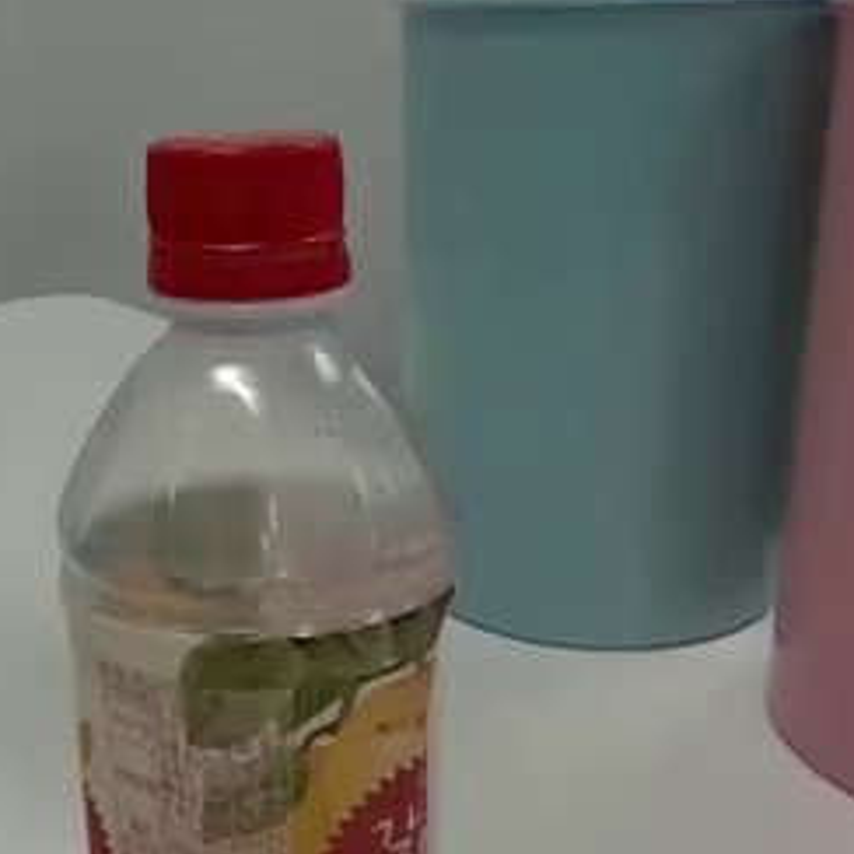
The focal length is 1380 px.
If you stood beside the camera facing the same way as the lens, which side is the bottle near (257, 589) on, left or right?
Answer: Left
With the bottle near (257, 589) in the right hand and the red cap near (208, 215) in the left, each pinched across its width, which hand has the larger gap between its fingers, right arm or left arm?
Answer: Right arm
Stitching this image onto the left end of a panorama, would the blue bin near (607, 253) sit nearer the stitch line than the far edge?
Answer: Yes
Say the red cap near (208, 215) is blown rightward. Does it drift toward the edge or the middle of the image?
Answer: The middle
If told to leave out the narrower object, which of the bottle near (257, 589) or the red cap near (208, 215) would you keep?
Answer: The bottle
